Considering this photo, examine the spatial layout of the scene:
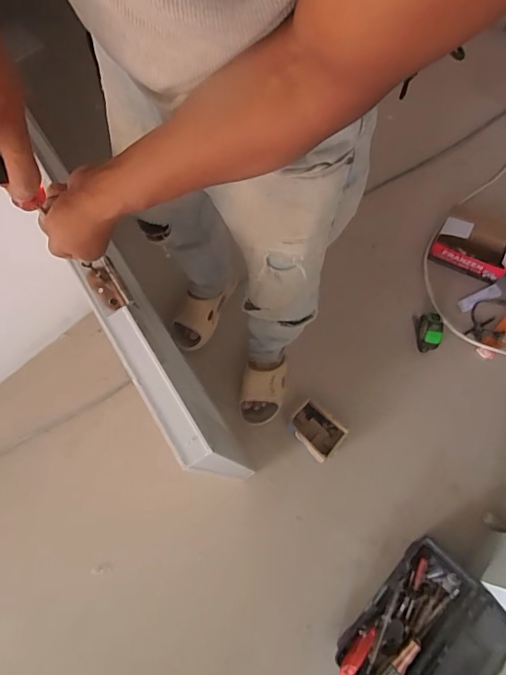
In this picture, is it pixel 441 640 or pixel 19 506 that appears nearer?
pixel 441 640

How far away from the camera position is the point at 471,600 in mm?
783

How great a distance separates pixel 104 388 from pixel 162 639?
53.4cm

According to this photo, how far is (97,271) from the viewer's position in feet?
1.624

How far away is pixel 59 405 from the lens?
1.001 metres

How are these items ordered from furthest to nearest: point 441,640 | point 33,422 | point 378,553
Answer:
point 33,422, point 378,553, point 441,640

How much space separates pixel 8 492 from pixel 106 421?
0.825 ft

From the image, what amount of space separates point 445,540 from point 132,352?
767mm

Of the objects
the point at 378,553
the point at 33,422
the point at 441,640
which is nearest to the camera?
the point at 441,640

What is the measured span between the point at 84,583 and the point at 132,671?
0.183 meters

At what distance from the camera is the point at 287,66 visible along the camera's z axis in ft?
0.858

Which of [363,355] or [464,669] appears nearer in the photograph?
[464,669]

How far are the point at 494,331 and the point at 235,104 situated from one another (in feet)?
3.013

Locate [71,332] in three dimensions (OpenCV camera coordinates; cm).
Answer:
(-45.3, -1.1, 104.7)

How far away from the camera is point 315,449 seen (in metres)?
0.913

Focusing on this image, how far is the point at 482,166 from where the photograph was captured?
3.893ft

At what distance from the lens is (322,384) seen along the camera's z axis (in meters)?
1.070

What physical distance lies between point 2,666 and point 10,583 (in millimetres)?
140

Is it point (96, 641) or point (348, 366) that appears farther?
point (348, 366)

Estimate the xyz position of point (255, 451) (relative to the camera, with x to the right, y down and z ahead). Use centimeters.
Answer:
(0.7, 26.6, 98.0)

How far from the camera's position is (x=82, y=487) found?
93.9 cm

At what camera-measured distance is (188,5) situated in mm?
224

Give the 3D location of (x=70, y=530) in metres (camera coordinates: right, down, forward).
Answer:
(-0.394, 0.417, 0.906)
